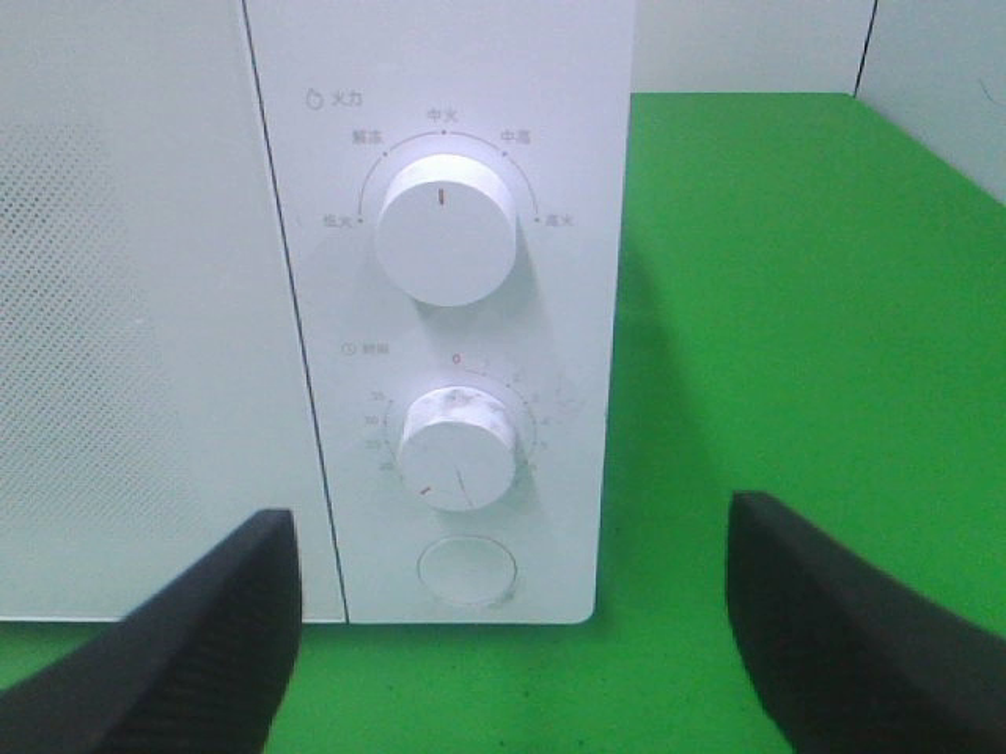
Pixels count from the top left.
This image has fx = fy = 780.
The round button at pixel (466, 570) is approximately 35 mm in width.
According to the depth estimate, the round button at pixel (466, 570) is 283 mm from the camera.
